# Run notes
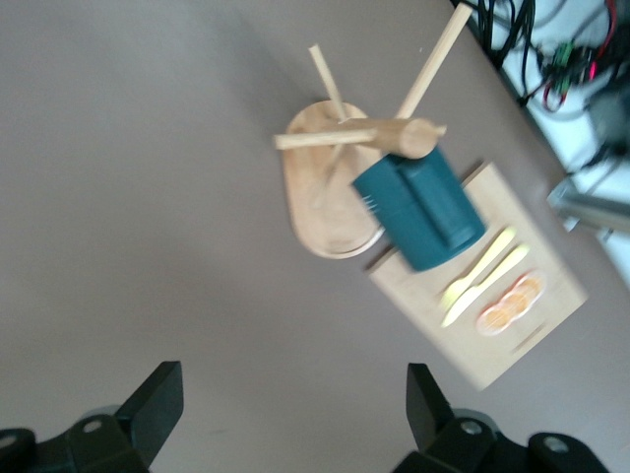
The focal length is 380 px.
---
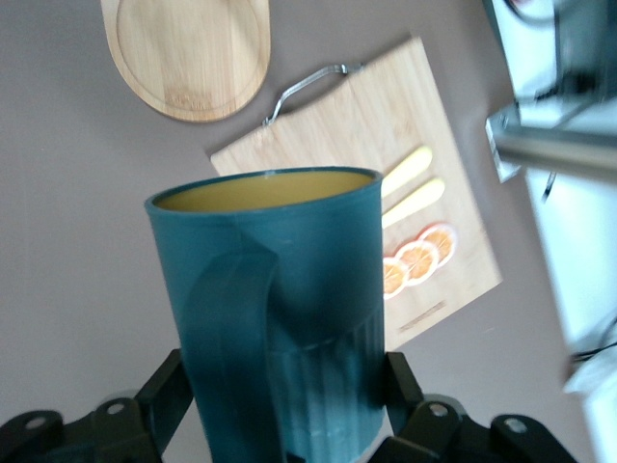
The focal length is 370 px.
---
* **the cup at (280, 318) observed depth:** 11.0 cm
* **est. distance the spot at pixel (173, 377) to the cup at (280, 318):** 5.2 cm
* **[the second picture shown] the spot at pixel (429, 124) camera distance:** 40.0 cm
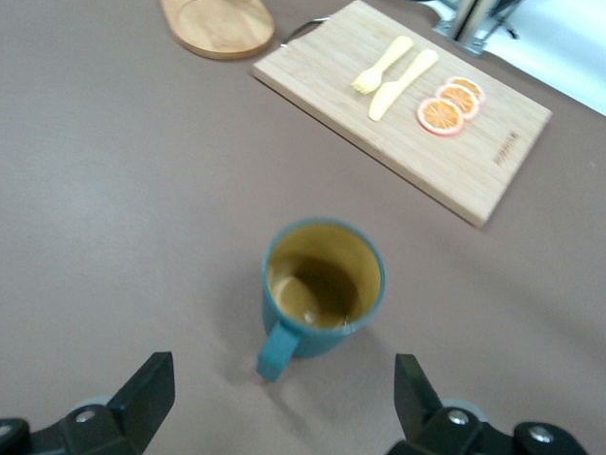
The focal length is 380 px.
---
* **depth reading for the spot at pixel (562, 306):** 36.8 cm
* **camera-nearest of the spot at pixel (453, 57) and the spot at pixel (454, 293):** The spot at pixel (454, 293)
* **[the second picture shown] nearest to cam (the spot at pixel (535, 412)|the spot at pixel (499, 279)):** The spot at pixel (499, 279)
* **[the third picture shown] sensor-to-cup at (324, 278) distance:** 34.1 cm
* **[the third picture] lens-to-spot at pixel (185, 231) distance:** 35.3 cm
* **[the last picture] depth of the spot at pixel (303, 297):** 33.1 cm
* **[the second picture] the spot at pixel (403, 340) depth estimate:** 49.4 cm
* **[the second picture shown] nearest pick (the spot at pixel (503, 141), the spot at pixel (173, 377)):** The spot at pixel (173, 377)
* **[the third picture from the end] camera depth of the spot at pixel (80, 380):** 55.4 cm
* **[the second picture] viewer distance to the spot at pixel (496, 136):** 43.2 cm
